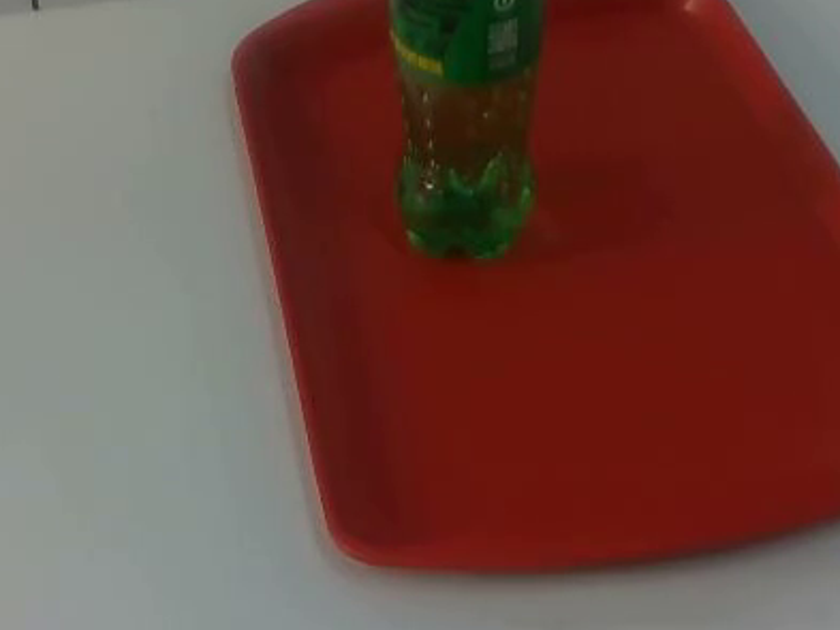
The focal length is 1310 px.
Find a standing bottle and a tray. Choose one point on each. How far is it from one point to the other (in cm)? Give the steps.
Standing bottle: at (467, 107), depth ≈ 51.4 cm
Tray: at (646, 430), depth ≈ 50.9 cm
Gap across the image ≈ 14.4 cm
Depth gap = 51.4 - 50.9 = 0.5 cm
Distance = sqrt(gap across the image^2 + depth gap^2) = sqrt(14.4^2 + 0.5^2) = 14.4 cm
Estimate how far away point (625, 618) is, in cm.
45.9
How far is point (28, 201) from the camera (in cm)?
61.9
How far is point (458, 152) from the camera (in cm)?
53.6
